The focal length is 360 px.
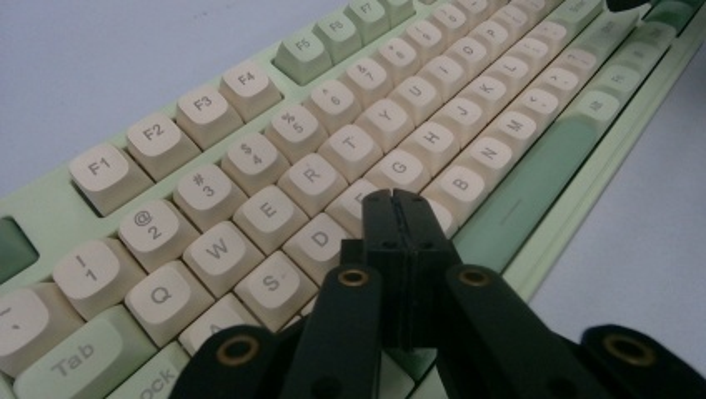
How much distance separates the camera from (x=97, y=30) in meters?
0.208

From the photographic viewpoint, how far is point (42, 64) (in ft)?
0.629

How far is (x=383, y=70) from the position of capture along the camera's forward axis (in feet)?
0.479

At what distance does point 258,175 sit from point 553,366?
9.7 centimetres

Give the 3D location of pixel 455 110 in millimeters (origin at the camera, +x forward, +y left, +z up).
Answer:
(141, -40, 35)

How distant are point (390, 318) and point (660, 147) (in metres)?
0.180

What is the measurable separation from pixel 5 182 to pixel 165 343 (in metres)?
0.121

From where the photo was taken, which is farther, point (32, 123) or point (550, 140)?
point (32, 123)

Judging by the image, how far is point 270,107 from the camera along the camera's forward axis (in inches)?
5.51

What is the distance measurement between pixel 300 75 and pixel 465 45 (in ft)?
0.247

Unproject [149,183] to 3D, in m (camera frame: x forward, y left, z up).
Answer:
(0.120, 0.068, 0.005)

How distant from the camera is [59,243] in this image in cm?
10.8

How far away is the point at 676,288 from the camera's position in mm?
137

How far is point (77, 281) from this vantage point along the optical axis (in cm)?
9.6

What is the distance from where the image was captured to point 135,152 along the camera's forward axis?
0.386 ft

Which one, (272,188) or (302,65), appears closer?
(272,188)
